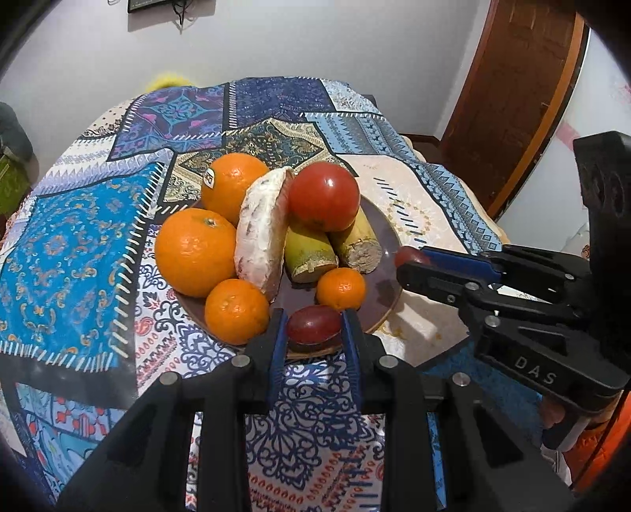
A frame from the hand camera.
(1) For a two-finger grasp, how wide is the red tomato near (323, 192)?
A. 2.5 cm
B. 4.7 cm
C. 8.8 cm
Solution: B. 4.7 cm
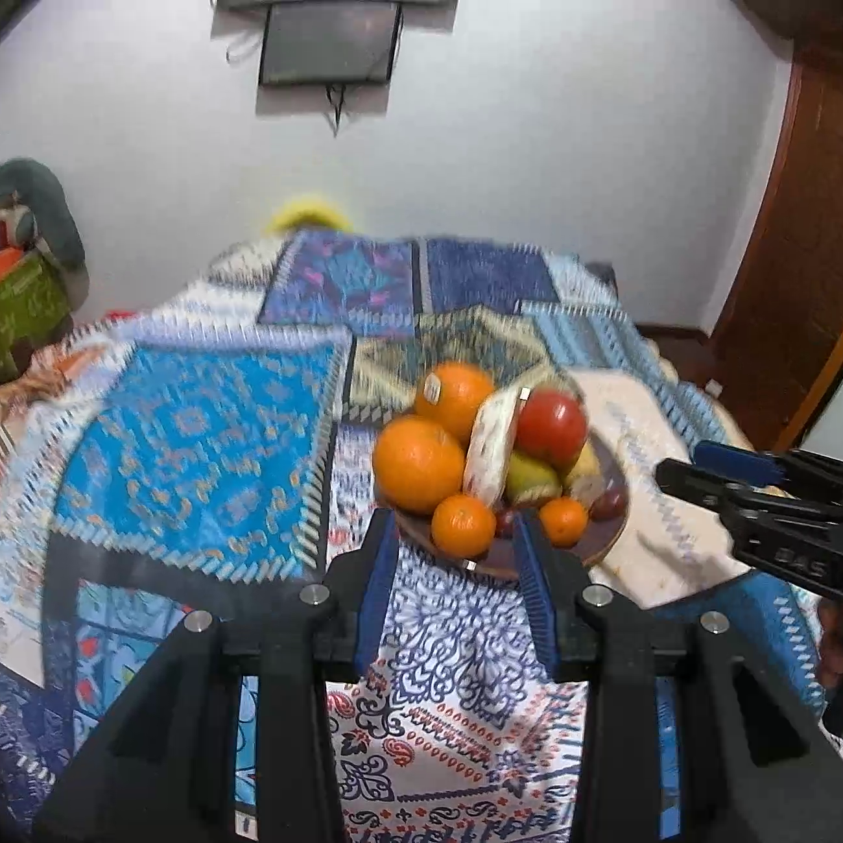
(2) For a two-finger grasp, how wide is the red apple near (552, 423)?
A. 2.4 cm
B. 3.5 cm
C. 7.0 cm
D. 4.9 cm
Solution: D. 4.9 cm
